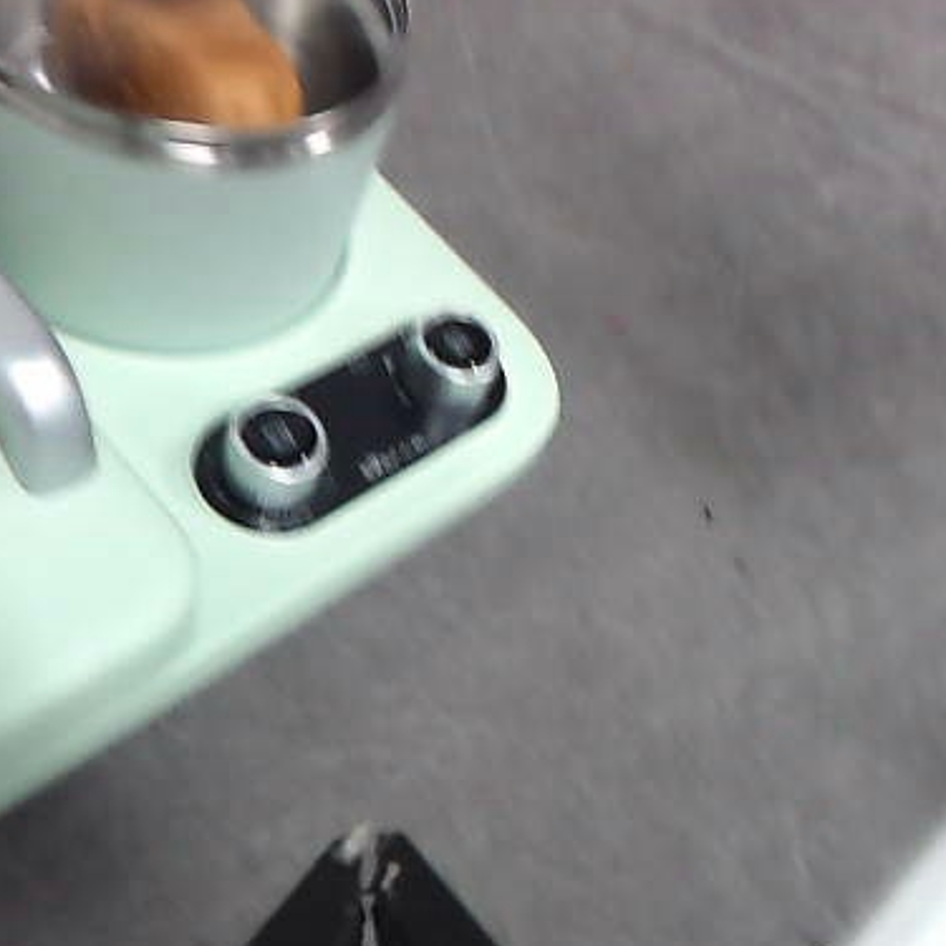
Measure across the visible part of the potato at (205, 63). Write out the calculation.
Physical size ~ 8.2 cm
Endpoints: (54, 63), (296, 63)
Size in the image = 296 - 54 = 242 px
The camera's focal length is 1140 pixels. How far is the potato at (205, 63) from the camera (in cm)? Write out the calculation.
Depth = focal length * physical size / size in the image = 1140 * 8.2 / 242 = 38.6 cm
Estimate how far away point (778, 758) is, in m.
0.451
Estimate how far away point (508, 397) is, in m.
0.425
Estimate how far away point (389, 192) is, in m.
0.468
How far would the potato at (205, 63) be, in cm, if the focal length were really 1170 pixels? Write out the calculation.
Depth = focal length * physical size / size in the image = 1170 * 8.2 / 242 = 39.6 cm
